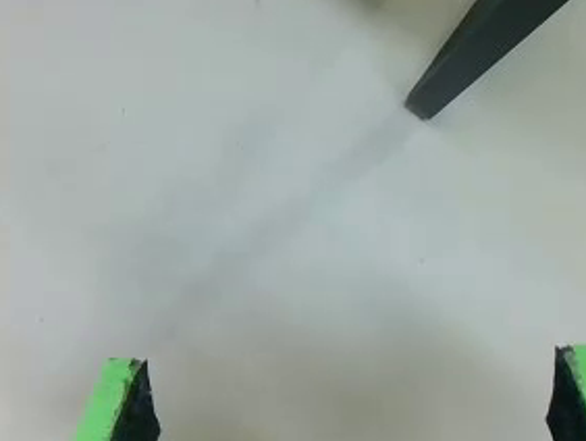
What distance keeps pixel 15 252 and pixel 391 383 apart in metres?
0.135

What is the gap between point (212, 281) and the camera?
249 millimetres

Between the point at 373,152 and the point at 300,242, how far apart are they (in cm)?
3.8

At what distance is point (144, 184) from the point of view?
25.2 centimetres

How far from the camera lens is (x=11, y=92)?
25.5cm

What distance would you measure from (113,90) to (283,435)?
130 millimetres

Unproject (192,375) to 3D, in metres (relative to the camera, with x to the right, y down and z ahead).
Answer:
(-0.033, 0.052, 0.247)

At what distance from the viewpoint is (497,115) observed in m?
0.252

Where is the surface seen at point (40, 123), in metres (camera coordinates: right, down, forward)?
(-0.088, -0.033, 0.253)

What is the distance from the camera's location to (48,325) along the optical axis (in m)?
0.249

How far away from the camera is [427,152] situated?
251mm

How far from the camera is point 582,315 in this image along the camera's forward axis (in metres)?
0.246

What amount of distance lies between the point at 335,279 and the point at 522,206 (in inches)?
2.67

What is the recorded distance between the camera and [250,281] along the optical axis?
0.249 m

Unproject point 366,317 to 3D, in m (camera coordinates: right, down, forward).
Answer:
(0.024, 0.032, 0.248)

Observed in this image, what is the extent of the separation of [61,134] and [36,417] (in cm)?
9.8

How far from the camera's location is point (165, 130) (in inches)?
9.95
